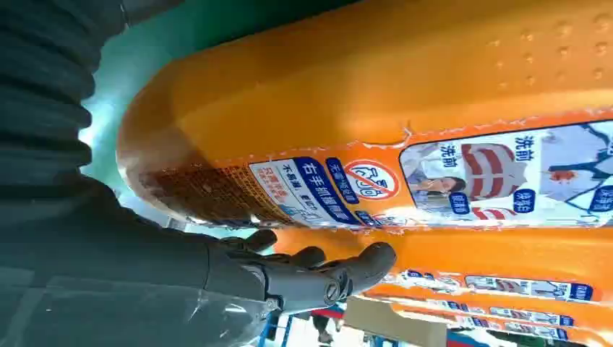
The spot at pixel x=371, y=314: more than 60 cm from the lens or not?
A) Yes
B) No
A
